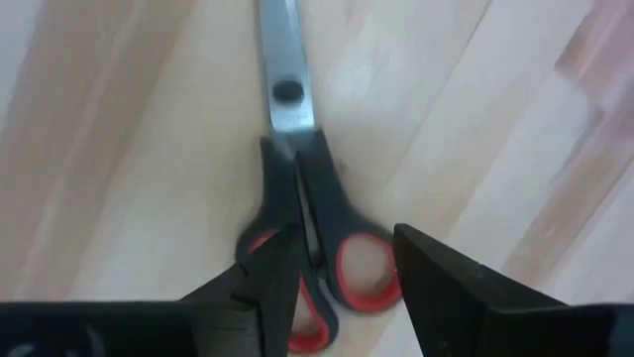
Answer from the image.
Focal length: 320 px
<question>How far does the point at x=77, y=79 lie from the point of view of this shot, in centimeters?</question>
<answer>10.7 centimeters.</answer>
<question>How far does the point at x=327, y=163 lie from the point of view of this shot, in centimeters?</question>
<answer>12.9 centimeters.</answer>
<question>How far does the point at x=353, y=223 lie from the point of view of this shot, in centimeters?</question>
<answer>13.8 centimeters.</answer>
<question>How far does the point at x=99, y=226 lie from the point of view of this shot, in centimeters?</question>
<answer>12.3 centimeters.</answer>
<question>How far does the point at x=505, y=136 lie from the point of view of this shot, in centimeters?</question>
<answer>14.8 centimeters.</answer>
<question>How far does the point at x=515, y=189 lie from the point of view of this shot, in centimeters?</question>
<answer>15.9 centimeters.</answer>
